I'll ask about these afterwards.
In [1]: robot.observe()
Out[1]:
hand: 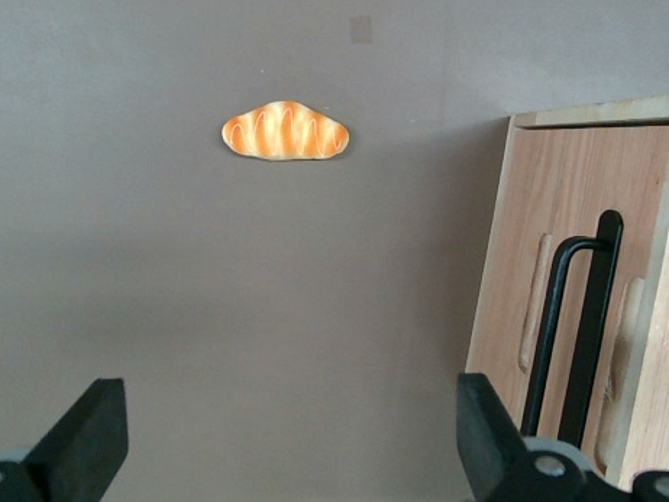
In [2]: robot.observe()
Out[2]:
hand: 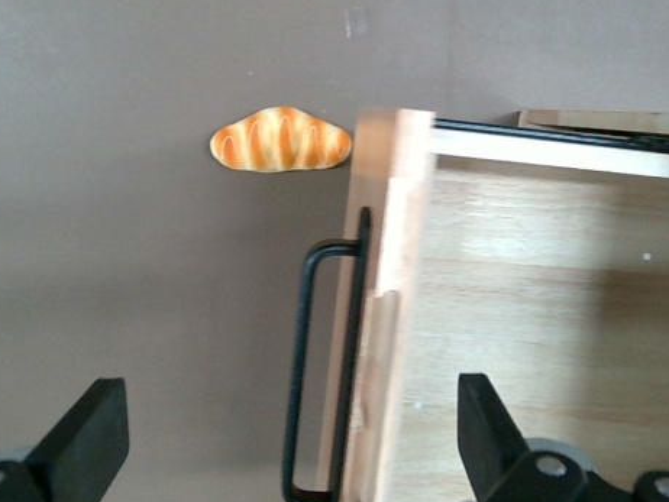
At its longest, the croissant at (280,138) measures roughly 13 centimetres.
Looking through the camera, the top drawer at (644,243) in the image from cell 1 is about 33 centimetres away.
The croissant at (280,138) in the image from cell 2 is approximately 6 centimetres in width.
